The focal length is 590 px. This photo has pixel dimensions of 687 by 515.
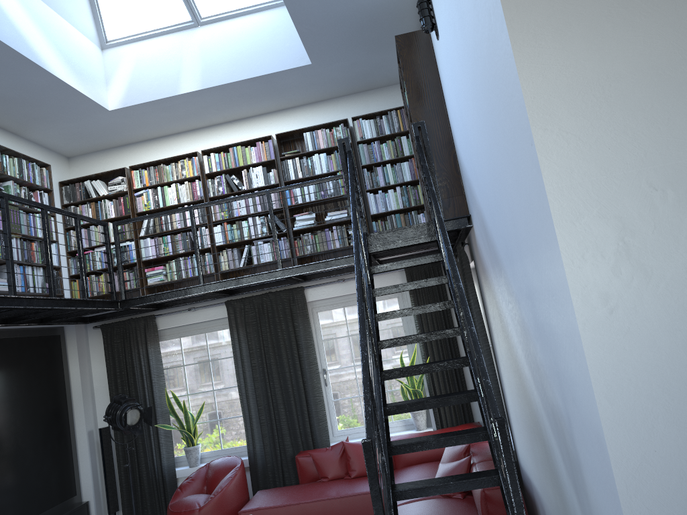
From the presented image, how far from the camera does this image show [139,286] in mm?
6816

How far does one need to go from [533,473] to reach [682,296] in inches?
94.8

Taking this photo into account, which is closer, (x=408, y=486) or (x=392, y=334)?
(x=408, y=486)

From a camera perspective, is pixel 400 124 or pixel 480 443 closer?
pixel 480 443

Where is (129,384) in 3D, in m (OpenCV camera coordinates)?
(-2.48, 1.75, 6.88)

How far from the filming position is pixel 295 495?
567 centimetres

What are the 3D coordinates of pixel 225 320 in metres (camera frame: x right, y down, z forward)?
(-1.41, 1.03, 7.06)

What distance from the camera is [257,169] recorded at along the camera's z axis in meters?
6.84

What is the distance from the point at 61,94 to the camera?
19.0 feet

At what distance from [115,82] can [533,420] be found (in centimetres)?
532

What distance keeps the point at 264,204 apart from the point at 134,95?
5.90 ft

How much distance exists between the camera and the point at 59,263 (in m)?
6.35

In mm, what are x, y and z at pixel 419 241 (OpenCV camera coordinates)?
(581, 62, 4533)

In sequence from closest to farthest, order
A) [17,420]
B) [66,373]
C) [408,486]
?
[408,486] → [17,420] → [66,373]

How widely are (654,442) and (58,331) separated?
6436 millimetres

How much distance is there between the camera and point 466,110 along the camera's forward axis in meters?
3.71

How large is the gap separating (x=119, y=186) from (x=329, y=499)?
4.23 m

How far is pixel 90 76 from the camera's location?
6.07 m

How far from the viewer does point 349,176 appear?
4522mm

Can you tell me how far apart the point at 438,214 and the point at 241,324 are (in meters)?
3.62

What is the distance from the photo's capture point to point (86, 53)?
6.08 m

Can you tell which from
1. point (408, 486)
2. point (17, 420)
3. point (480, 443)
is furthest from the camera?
point (17, 420)

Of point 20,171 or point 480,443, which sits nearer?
point 480,443
